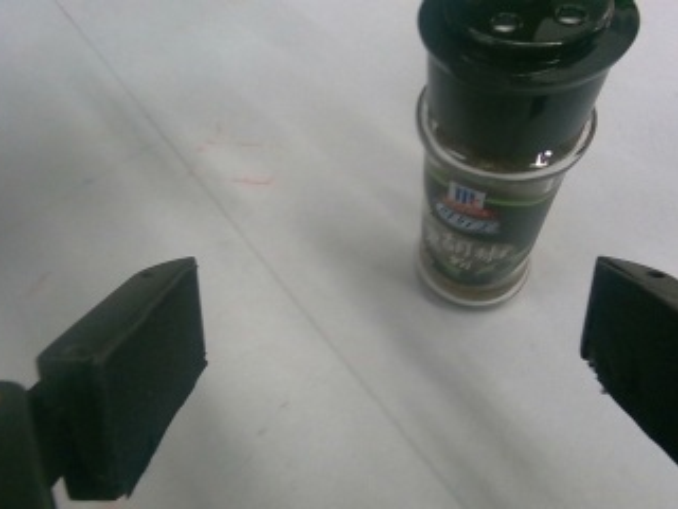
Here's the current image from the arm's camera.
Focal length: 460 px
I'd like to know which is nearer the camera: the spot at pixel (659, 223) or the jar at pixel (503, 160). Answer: The jar at pixel (503, 160)
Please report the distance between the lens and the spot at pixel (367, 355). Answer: 16.3cm
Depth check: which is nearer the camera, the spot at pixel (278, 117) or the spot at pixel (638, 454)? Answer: The spot at pixel (638, 454)
